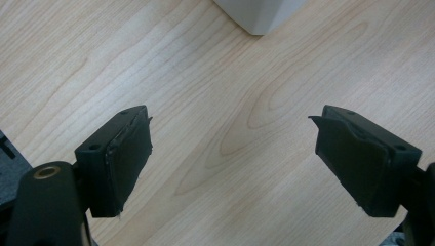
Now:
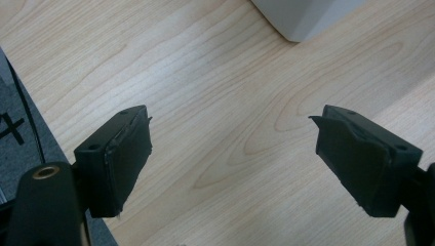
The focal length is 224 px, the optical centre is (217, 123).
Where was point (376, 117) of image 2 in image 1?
[346, 102]
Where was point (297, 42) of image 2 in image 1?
[260, 35]
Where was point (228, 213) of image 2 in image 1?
[212, 214]
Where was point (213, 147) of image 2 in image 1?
[190, 152]
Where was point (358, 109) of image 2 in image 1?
[329, 95]
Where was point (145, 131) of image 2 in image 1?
on the gripper
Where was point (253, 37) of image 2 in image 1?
[217, 34]
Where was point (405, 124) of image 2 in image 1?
[376, 105]
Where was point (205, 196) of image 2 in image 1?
[188, 201]
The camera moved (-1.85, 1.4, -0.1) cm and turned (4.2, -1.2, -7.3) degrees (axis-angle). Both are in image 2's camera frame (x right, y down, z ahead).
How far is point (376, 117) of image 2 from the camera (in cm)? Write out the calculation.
Same point in image 1: (346, 102)
Lens distortion: small
Without the rotation = (346, 102) rotated by (-4.2, 1.2, 7.3) degrees = (353, 135)
Parallax in x = 353 - 376 = -23 px
Pixels from centre = 353 - 217 = 136 px
Depth = (focal length * move right - pixels from centre * move ahead) / parallax = (224 * (-1.85) - 136 * (-0.1)) / (-23) = (-414.4 - (-13.6)) / (-23) = -400.8 / (-23) = 17.4 cm
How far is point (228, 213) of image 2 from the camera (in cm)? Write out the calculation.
Same point in image 1: (212, 214)
Lens distortion: small
Without the rotation = (212, 214) rotated by (-4.2, 1.2, 7.3) degrees = (204, 232)
Parallax in x = 204 - 228 = -24 px
Pixels from centre = 204 - 217 = -13 px
Depth = (focal length * move right - pixels from centre * move ahead) / parallax = (224 * (-1.85) - (-13) * (-0.1)) / (-24) = (-414.4 - 1.3) / (-24) = -415.7 / (-24) = 17.3 cm
